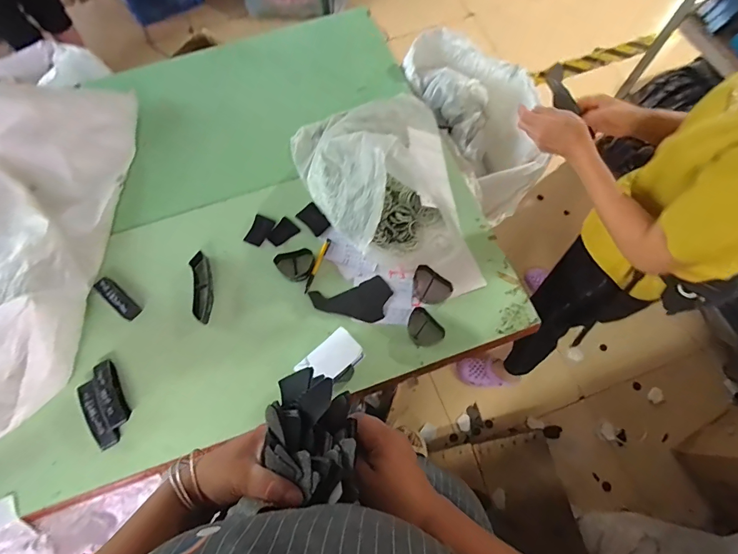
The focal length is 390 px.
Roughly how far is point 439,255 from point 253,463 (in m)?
0.585

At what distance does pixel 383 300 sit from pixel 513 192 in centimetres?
45.6

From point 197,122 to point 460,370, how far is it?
1.200 m

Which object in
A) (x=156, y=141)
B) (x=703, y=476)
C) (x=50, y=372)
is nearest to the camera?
(x=50, y=372)

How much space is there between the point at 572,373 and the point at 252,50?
60.57 inches

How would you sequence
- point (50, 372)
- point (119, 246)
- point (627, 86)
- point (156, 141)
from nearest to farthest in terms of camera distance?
point (50, 372) → point (119, 246) → point (156, 141) → point (627, 86)

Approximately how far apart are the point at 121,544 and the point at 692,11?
5.711ft

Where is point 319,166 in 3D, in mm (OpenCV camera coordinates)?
(-108, -244, 853)

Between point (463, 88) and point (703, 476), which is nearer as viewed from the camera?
point (463, 88)

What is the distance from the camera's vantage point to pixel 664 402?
1428mm

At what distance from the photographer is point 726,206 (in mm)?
472

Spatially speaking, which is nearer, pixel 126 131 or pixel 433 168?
pixel 433 168

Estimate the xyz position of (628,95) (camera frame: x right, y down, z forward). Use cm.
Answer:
(92.2, -64.5, 137.8)

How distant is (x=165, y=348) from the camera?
807 mm

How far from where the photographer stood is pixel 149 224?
0.952 m

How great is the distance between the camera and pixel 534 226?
1814mm

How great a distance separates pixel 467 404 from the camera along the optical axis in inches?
57.66

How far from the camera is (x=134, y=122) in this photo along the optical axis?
1.016m

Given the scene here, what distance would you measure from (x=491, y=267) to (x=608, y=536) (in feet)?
3.361

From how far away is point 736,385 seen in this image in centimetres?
146.8

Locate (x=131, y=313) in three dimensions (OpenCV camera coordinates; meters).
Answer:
(-0.508, 0.078, 0.830)

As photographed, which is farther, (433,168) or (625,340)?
(625,340)

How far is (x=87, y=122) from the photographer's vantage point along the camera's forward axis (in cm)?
97.8
